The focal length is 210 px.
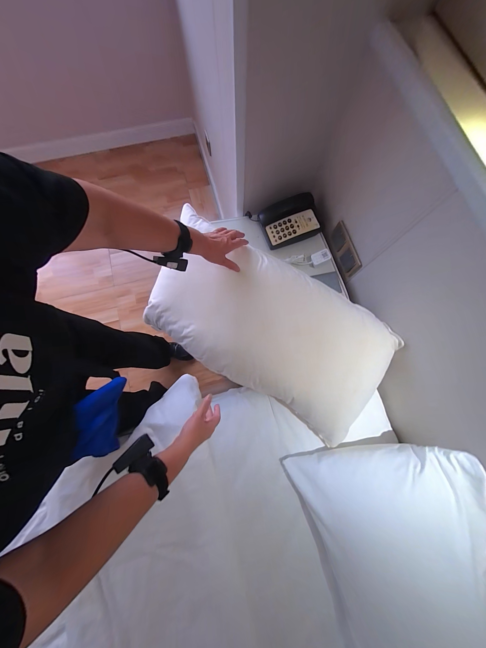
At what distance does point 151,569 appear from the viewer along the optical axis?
58.7cm

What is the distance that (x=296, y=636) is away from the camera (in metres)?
0.636

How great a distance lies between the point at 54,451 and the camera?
1.225ft

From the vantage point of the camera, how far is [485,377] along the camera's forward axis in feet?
2.312

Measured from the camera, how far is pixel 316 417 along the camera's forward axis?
58.9cm

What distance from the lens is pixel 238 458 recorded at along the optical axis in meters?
0.648

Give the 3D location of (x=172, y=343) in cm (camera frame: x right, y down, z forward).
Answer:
(-40.3, 11.5, 122.5)

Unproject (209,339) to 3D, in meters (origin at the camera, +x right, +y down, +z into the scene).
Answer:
(-0.094, 0.043, 0.603)

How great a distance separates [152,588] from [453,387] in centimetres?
111.9

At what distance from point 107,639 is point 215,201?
2.003m

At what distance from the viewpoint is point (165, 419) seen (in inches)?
27.41

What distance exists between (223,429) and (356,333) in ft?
1.627

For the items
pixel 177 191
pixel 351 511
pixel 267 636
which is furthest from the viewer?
pixel 177 191

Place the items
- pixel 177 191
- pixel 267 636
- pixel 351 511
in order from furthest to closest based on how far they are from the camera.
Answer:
pixel 177 191
pixel 267 636
pixel 351 511

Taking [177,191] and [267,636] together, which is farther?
[177,191]

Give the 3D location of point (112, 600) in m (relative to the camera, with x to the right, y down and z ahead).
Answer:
(-0.347, 0.733, 0.564)

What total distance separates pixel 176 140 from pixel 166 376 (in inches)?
68.66

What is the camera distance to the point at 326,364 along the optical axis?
1.817 ft

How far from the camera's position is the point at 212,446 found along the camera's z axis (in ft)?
2.139

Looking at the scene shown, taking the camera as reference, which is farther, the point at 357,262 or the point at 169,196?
the point at 169,196

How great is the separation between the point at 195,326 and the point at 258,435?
1.312 ft

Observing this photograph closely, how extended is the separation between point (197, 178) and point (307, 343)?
1.566m

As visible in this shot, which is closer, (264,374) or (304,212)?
(264,374)
